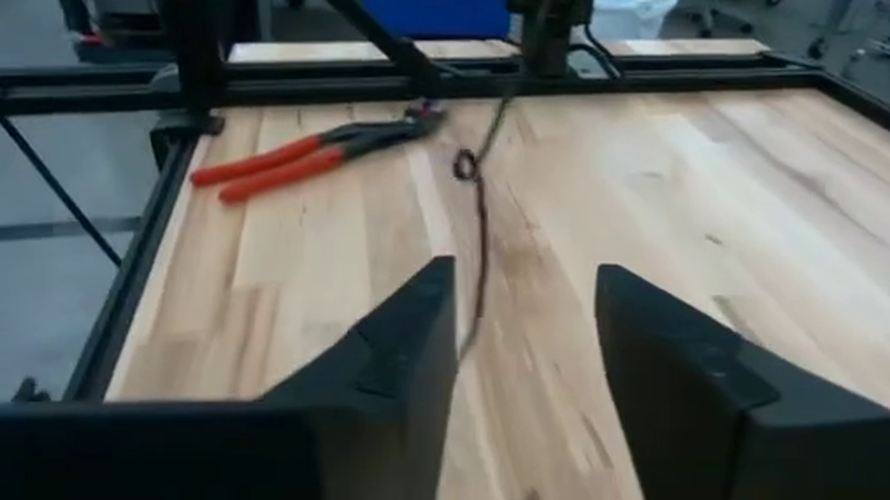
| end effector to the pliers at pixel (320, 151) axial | 15.3 in |
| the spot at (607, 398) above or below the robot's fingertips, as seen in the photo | below |
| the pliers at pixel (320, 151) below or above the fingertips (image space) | above |
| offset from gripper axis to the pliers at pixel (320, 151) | left: 5.9 in, down: 3.6 in |
